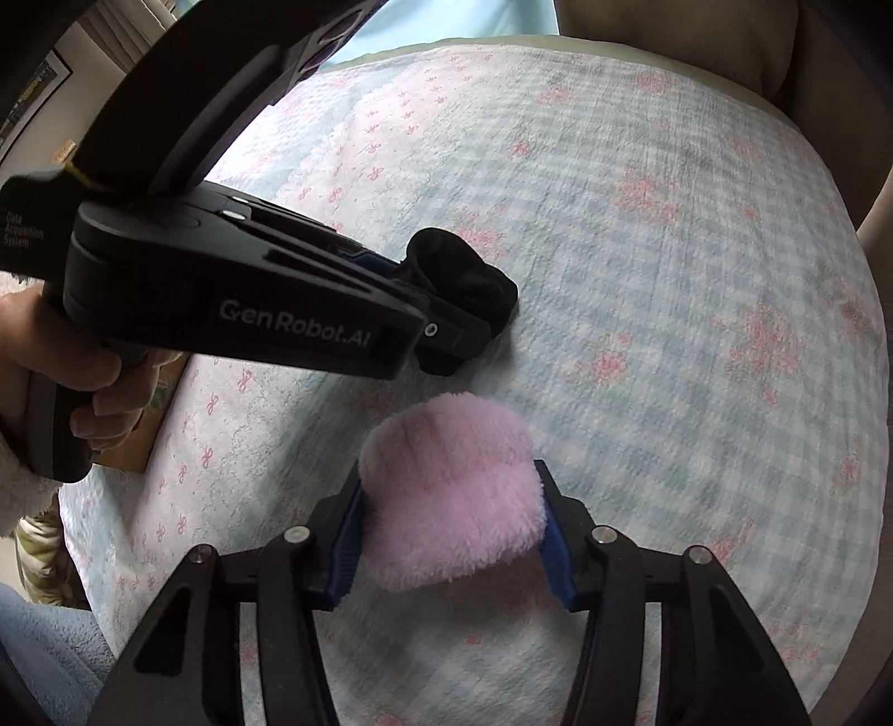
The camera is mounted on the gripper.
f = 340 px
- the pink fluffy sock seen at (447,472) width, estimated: 5.4 cm.
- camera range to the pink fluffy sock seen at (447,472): 10.0 cm.
